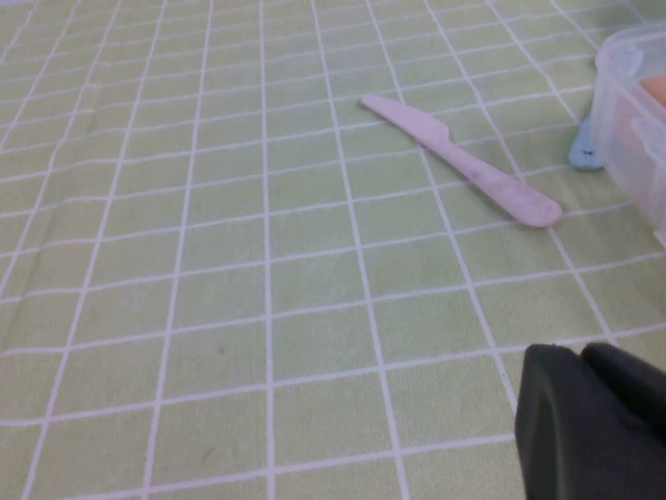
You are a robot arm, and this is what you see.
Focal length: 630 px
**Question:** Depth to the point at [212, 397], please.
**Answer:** 273 mm.

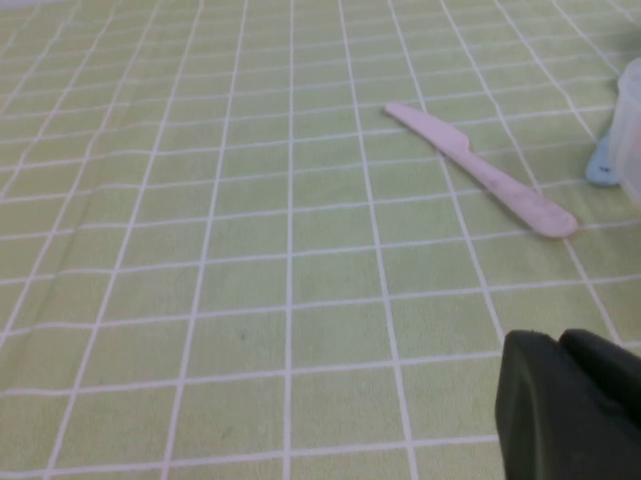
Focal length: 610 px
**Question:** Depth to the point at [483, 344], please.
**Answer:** 275 mm.

